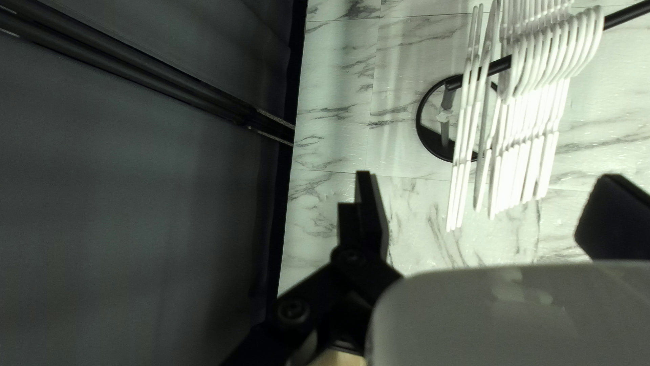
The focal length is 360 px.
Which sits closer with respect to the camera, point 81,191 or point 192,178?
point 81,191

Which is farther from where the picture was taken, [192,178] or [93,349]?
[192,178]

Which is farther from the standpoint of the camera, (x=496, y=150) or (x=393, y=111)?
(x=393, y=111)

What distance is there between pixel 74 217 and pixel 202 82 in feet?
1.00

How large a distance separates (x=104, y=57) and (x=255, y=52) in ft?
1.26

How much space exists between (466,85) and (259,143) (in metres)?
0.60

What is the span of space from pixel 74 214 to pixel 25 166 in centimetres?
7.9

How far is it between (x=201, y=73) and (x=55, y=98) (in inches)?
10.09

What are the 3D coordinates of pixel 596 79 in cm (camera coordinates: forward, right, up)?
(60.7, 44.2, 18.5)

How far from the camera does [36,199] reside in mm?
417

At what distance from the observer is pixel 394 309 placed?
0.08 meters

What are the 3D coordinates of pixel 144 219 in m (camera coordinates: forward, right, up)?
(0.561, -0.273, -0.040)

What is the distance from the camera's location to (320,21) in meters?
0.77

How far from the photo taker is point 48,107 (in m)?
0.42

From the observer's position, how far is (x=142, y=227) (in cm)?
55.8

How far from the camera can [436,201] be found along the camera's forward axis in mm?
677

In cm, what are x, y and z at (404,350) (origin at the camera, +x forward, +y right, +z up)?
(6.9, 1.5, -2.9)

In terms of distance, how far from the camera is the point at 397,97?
0.71 metres

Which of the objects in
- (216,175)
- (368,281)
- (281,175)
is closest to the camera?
(368,281)

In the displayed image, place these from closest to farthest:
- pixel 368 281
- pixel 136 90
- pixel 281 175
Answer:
pixel 368 281 < pixel 136 90 < pixel 281 175

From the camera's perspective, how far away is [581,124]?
2.004ft

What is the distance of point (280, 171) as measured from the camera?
3.012 ft

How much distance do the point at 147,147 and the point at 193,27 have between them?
22.1cm
